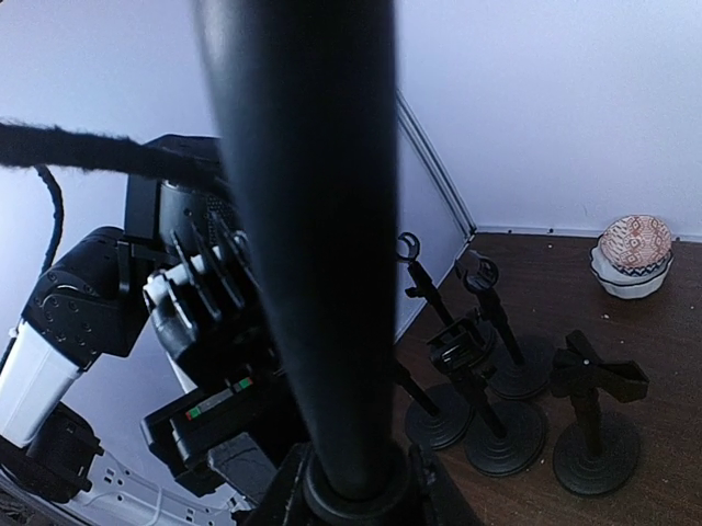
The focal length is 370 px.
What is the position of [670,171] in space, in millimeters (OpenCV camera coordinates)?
(492, -140, 426)

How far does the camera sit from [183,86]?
0.501 metres

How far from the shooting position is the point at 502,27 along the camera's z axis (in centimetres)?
46.9

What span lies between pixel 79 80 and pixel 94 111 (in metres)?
0.059

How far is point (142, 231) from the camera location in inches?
6.59

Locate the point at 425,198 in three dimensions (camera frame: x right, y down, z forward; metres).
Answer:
(0.152, -0.137, 0.811)

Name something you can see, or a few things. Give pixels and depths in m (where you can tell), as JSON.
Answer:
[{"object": "long black cylinder", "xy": [307, 219]}, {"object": "patterned bowl", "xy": [634, 254], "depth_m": 0.483}]

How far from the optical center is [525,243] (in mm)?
703

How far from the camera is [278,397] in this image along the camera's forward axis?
0.129m

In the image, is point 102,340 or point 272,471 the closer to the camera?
point 272,471

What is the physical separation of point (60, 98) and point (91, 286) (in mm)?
452

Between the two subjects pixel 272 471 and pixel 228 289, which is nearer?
pixel 228 289

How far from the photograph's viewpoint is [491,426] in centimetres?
40.7

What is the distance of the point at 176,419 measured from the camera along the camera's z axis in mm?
120

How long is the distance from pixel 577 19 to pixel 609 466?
1.879ft

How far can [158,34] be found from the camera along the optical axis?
46.3 centimetres

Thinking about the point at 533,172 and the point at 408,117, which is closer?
the point at 533,172

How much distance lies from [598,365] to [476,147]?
565 mm
